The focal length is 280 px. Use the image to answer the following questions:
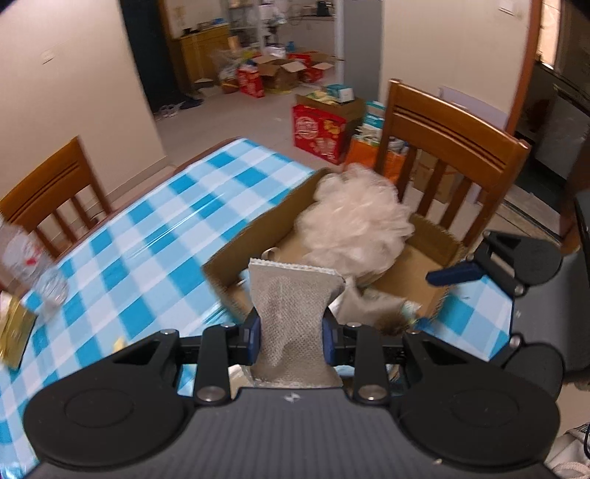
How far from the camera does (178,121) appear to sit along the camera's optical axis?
104.27 inches

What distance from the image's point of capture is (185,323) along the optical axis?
367 millimetres

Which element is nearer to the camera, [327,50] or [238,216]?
[238,216]

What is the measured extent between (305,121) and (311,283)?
186.3 cm

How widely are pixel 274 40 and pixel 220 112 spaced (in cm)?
209.0

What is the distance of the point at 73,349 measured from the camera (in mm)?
335

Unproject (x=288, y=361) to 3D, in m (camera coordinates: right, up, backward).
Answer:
(-0.002, -0.058, -0.132)

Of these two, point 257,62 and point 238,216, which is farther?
point 257,62

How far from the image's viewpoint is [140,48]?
249.3cm

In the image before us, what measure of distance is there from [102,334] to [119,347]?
6.6 cm

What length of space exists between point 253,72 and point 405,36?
1.950 meters

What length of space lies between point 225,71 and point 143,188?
7.505 ft

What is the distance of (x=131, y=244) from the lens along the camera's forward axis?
0.471m

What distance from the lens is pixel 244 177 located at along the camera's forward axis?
56.6cm

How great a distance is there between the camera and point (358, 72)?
5.999 ft

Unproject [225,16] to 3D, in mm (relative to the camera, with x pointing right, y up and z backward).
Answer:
(-972, 3378, -2852)

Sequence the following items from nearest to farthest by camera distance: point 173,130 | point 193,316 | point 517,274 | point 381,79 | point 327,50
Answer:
point 517,274
point 193,316
point 381,79
point 173,130
point 327,50

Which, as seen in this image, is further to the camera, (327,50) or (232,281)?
(327,50)

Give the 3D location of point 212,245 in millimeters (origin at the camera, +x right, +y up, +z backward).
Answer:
(-136, 5, -456)

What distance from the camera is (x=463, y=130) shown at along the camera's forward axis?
20.63 inches

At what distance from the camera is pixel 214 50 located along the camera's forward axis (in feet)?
9.560

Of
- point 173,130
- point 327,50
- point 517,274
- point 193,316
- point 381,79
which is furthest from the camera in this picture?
point 327,50

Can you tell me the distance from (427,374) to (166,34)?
425.4 centimetres
